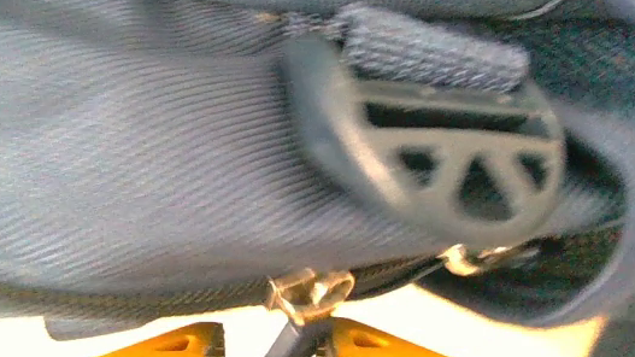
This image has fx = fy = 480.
If every pixel's x is replaced by the image width minus x, which side of the black plastic buckle at [428, 154] does the metal slider at [310, 294] land on, right or left? right
Panning a tight window horizontally from the metal slider at [310, 294] toward the black plastic buckle at [428, 154]: is that a pan to the right or left? right
